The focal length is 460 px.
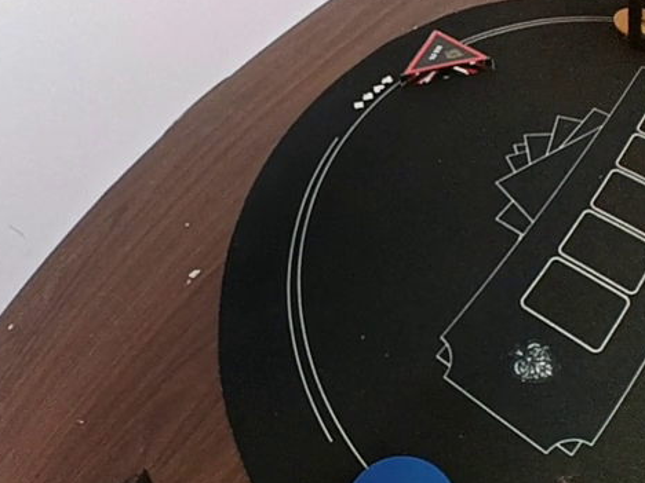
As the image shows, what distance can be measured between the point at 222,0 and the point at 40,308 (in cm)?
32.9

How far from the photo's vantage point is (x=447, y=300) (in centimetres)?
22.0

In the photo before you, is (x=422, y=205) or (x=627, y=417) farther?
(x=422, y=205)

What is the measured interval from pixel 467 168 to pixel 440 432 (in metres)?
0.15

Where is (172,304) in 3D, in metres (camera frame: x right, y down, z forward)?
(-0.097, 0.040, 0.289)

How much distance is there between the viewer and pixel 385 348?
0.22 m

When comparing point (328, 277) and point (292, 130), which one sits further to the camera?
point (292, 130)

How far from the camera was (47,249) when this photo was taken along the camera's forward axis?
0.39m

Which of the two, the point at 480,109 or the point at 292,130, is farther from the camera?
the point at 292,130

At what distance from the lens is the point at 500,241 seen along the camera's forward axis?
0.23 meters

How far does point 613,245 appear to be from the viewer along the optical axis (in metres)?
0.20

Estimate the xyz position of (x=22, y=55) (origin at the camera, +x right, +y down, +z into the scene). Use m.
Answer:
(-0.248, -0.156, 0.311)

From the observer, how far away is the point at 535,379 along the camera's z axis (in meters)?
0.18

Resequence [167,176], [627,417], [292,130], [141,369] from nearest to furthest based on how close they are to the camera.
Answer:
[627,417]
[141,369]
[292,130]
[167,176]

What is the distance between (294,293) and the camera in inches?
10.08

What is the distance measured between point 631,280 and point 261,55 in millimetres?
391

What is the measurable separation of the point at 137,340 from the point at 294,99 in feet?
0.73

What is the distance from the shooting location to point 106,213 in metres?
0.38

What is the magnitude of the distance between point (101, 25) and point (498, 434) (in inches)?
16.37

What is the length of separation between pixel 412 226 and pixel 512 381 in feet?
0.34

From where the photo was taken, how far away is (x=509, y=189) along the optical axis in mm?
244

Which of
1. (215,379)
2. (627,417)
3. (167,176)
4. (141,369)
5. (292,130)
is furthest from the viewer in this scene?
(167,176)

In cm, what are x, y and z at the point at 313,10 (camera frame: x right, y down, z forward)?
(-1.2, -25.7, 47.4)
